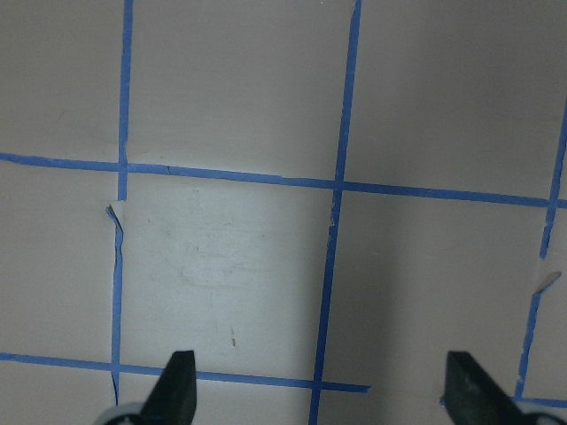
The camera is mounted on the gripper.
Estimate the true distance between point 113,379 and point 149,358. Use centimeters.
Estimated: 5.2 cm.
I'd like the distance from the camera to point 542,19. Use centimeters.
It's 43.6 cm away.
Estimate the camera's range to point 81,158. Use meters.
Looks like 0.461 m.
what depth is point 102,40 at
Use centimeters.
It's about 44.4 cm away.
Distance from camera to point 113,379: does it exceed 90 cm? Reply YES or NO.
NO
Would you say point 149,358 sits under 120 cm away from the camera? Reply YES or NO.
YES
